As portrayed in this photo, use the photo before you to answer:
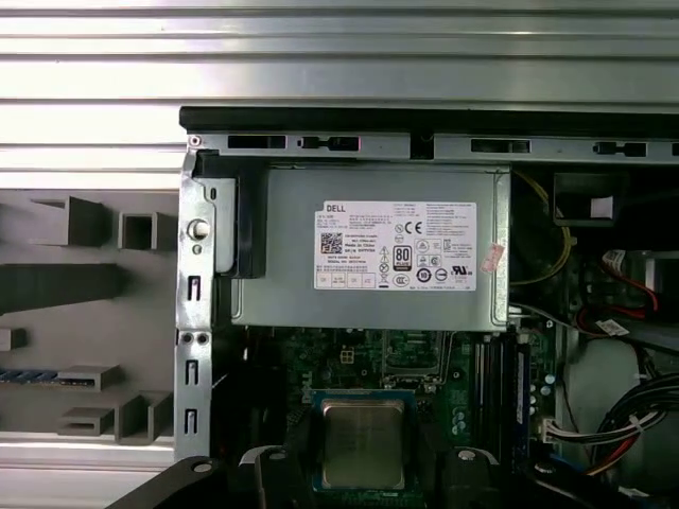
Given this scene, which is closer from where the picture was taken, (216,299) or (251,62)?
(216,299)

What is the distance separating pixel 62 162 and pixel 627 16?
0.508 meters

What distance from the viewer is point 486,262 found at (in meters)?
0.201

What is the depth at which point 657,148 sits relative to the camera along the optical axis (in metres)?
0.190

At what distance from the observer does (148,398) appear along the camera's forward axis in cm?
34.9

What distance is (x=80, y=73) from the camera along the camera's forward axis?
1.209 ft

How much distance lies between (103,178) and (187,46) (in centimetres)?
13.8

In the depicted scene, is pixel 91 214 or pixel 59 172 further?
pixel 59 172

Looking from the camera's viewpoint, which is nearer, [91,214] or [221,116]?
[221,116]

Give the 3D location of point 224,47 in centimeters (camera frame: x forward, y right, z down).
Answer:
(36.6, -10.2, -18.7)

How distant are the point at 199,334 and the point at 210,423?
41 mm

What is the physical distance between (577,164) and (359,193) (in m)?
0.102

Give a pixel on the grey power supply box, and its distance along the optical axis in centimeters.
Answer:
(370, 266), 20.2 centimeters

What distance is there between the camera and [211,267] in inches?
7.49

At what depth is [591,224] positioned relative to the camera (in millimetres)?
204

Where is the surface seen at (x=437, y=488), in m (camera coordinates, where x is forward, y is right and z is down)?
(0.108, 0.025, 0.059)

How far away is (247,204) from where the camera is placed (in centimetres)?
19.4

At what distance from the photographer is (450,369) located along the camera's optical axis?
341mm
